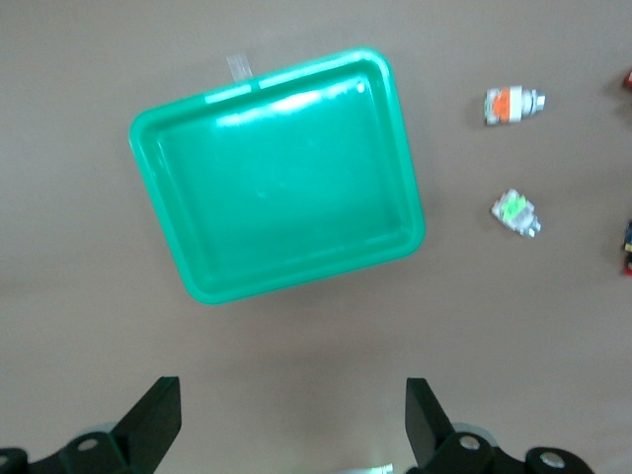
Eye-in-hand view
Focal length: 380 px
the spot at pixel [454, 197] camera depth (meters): 0.51
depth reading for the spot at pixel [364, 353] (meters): 0.58
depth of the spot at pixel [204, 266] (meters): 0.54
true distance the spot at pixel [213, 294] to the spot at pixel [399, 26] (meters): 0.42
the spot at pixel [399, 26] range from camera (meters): 0.46
